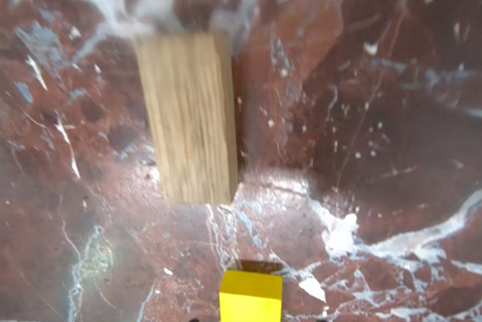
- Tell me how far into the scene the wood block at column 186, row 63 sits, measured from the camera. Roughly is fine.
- I'd say 9 cm.
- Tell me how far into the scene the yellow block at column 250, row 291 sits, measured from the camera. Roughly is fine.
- I'd say 14 cm.
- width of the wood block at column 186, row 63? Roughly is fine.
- 3 cm or so.
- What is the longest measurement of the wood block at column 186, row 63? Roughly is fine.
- 6 cm end to end.
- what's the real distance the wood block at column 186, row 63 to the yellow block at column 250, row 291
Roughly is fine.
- It's about 10 cm.
